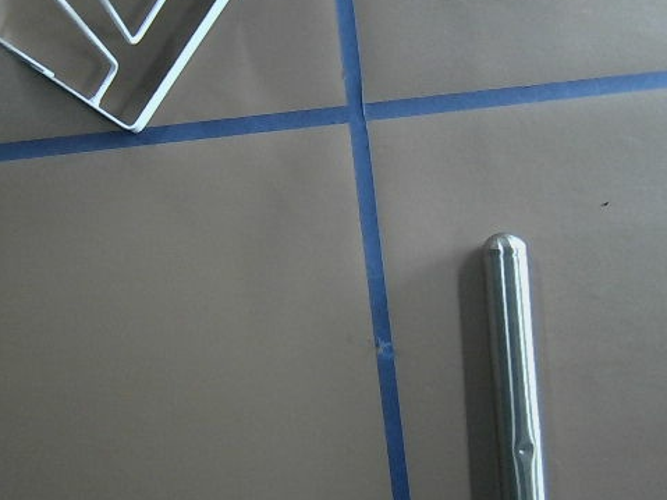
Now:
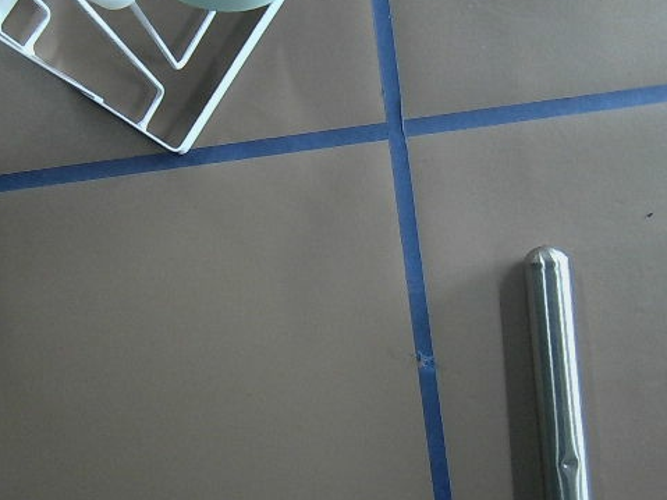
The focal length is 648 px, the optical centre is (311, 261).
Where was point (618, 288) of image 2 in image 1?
[575, 276]
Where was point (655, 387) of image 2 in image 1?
[608, 374]
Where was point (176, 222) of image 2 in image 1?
[129, 202]
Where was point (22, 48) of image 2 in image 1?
out of view
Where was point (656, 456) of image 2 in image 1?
[609, 442]
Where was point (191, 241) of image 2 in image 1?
[145, 223]
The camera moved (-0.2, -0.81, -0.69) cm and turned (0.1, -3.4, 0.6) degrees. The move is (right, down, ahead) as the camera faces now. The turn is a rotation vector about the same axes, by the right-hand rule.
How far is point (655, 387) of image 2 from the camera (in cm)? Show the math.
Match in image 1: (608, 374)
Lens distortion: small
Without the rotation = (608, 374) rotated by (-0.1, 3.4, -0.6) degrees = (657, 375)
Disparity in y = 375 - 387 = -12 px
Pixels from centre = 375 - 261 = 114 px
Depth = (focal length * move down - pixels from centre * move ahead) / disparity = (648 * (-0.81) - 114 * (-0.69)) / (-12) = (-524.88 - (-78.66)) / (-12) = -446.22 / (-12) = 37.2 cm
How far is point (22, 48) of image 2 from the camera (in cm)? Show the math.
Match in image 1: out of view, so can't triangulate
Estimated depth ≈ 36.4 cm
